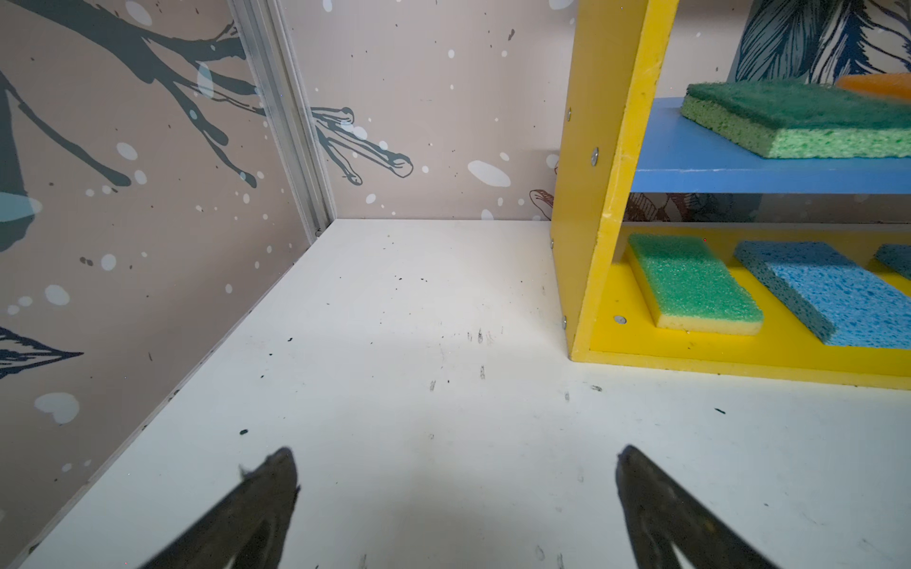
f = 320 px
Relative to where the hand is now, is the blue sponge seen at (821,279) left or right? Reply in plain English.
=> For the blue sponge seen at (821,279), it's right.
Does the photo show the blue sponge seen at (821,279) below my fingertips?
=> No.
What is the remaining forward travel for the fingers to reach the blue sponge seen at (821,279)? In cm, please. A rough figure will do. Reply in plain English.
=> 17 centimetres in the pointing direction.
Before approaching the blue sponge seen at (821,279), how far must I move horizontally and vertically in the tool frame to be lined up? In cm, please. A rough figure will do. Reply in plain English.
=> Move 31 centimetres right and 3 centimetres down.
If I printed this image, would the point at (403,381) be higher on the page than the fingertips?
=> Yes.
